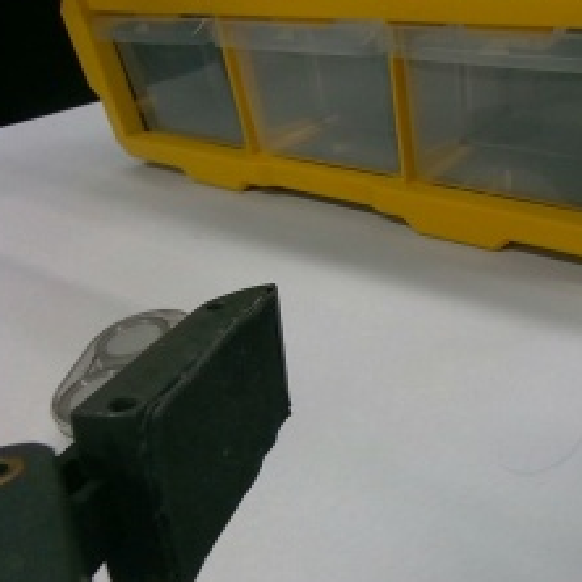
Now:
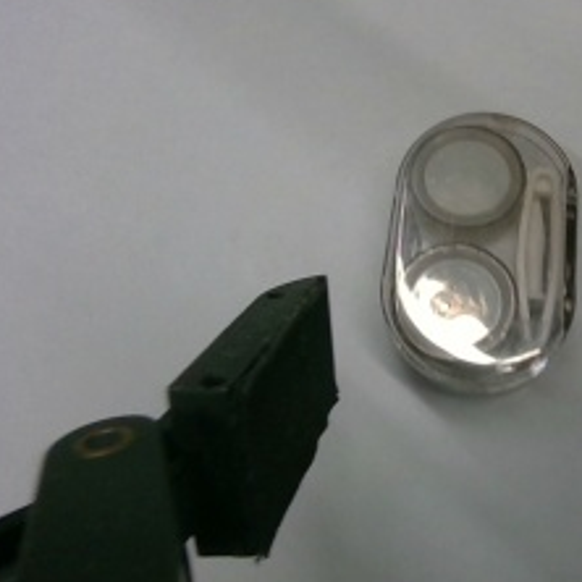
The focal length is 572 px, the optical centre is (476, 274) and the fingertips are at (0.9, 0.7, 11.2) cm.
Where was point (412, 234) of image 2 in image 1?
[91, 364]
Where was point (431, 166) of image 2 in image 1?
[112, 341]
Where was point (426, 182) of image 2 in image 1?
[105, 346]
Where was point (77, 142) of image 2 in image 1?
out of view
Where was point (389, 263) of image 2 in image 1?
[68, 380]
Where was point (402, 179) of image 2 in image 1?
[91, 347]
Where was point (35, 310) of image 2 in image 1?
out of view
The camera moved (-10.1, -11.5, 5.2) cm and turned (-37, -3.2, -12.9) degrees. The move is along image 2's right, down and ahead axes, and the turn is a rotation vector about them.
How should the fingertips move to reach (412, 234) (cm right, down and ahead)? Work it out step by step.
Same point in image 1: (91, 364)
Lens distortion: small
Without the rotation = (91, 364) rotated by (37, 3.2, 12.9) degrees = (109, -129)
Shift in y = -129 - 234 = -363 px
Pixels from centre = -129 - 274 = -403 px
Depth = (focal length · move down - pixels from centre · move ahead) / shift = (572 · (-11.5) - (-403) · 5.2) / (-363) = (-6578 - (-2095.6)) / (-363) = -4482.4 / (-363) = 12.3 cm
Right of the camera = (x - centre x) · depth / focal length = (412 - 476) · 12.3 / 572 = -1.4 cm
Down from the camera = (y - centre y) · depth / focal length = (234 - 274) · 12.3 / 572 = -0.9 cm
Offset = (right, down, depth) - fingertips = (-1.4, -0.9, 12.3) - (0.9, 0.7, 11.2) = (-2.3, -1.6, 1.1) cm
Between the fingers? maybe
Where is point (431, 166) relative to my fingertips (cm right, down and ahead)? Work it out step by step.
Same point in image 1: (112, 341)
Lens distortion: small
Without the rotation = (112, 341) rotated by (37, 3.2, 12.9) degrees = (128, -155)
Shift in y = -155 - 166 = -321 px
Pixels from centre = -155 - 274 = -429 px
Depth = (focal length · move down - pixels from centre · move ahead) / shift = (572 · (-11.5) - (-429) · 5.2) / (-321) = (-6578 - (-2230.8)) / (-321) = -4347.2 / (-321) = 13.5 cm
Right of the camera = (x - centre x) · depth / focal length = (431 - 476) · 13.5 / 572 = -1.1 cm
Down from the camera = (y - centre y) · depth / focal length = (166 - 274) · 13.5 / 572 = -2.5 cm
Offset = (right, down, depth) - fingertips = (-1.1, -2.5, 13.5) - (0.9, 0.7, 11.2) = (-2.0, -3.2, 2.3) cm
Between the fingers? no
